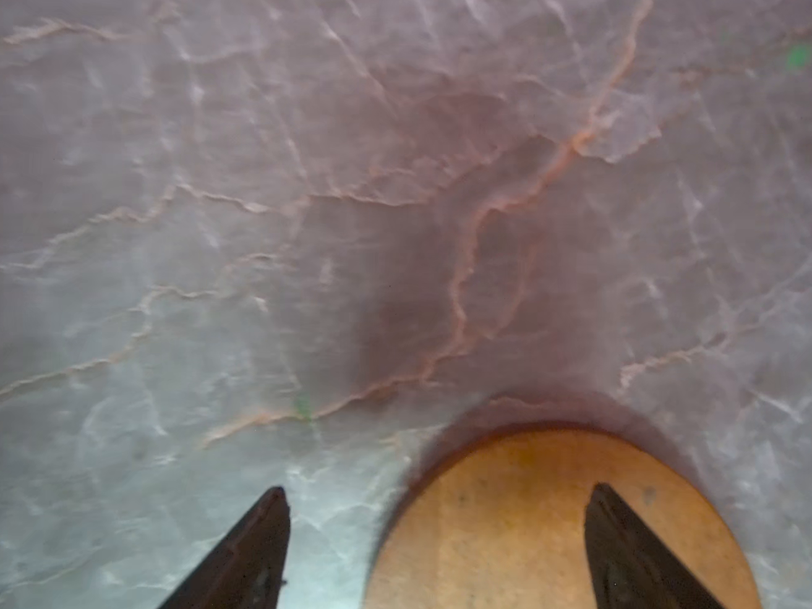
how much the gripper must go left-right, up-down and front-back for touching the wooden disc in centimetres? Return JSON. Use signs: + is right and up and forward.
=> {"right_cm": 1.4, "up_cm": -2.8, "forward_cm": 0.3}
